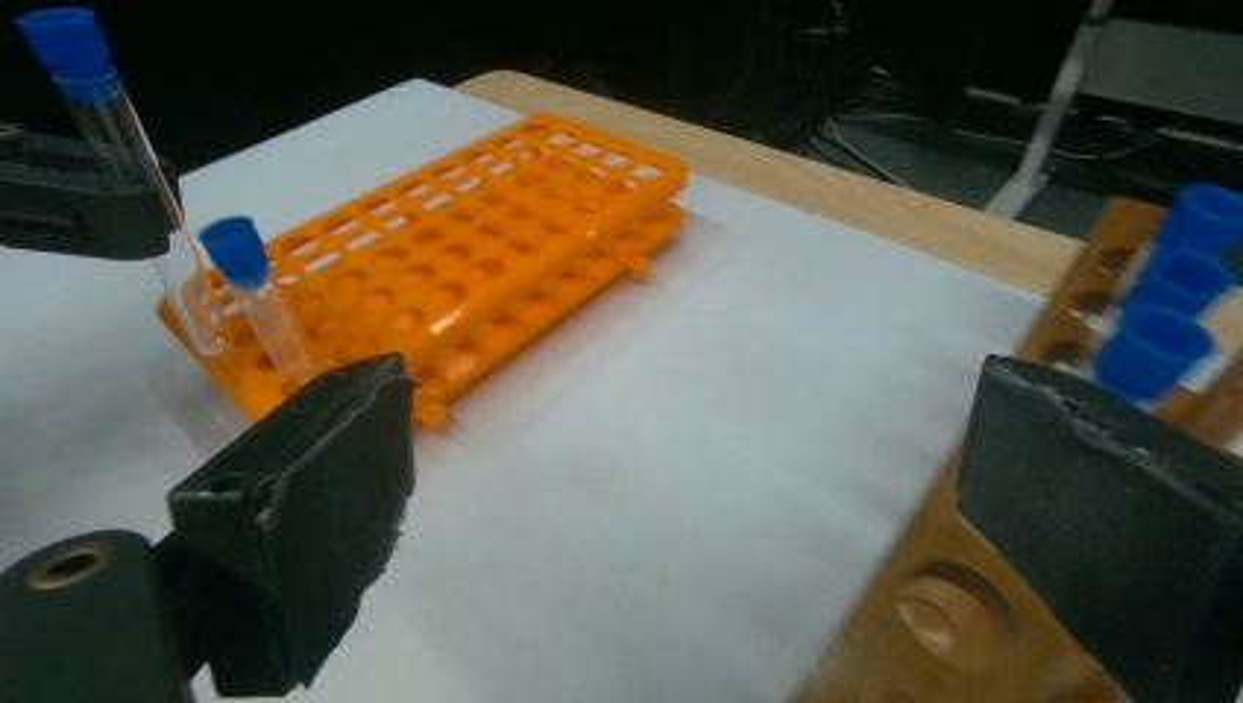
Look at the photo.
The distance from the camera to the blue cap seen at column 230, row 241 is 0.192 m.
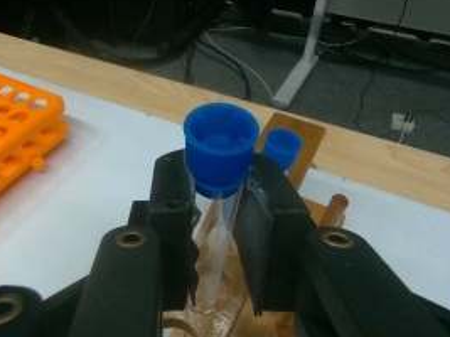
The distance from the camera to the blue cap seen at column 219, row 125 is 0.075 m.
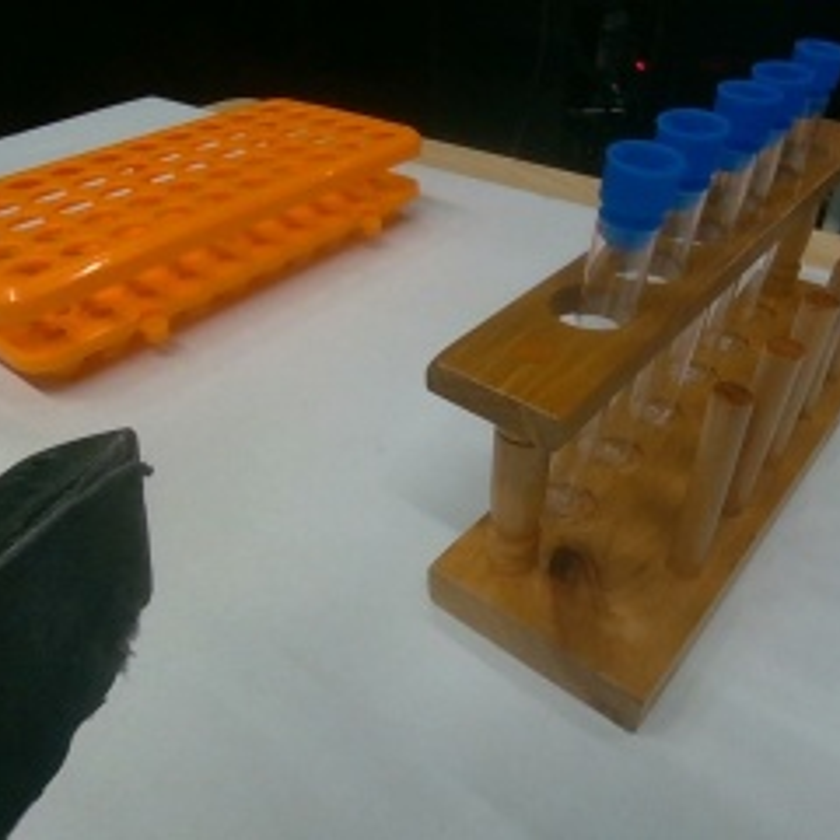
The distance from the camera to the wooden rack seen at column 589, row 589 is 0.206 m.
